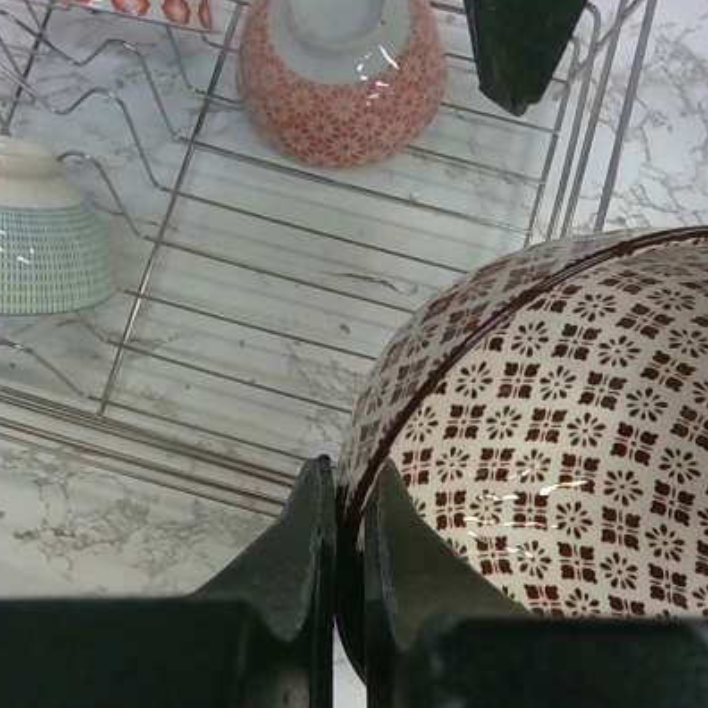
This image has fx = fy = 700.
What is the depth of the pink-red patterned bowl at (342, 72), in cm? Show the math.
Actual size ≈ 10.5 cm
Opposite edges: (240, 61), (444, 61)
Size in the image = 444 - 240 = 204 px
Depth = focal length * actual size / size in the image = 700 * 10.5 / 204 = 36.0 cm
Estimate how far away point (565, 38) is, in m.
0.154
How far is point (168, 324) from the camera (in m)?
0.400
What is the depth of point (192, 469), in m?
0.388
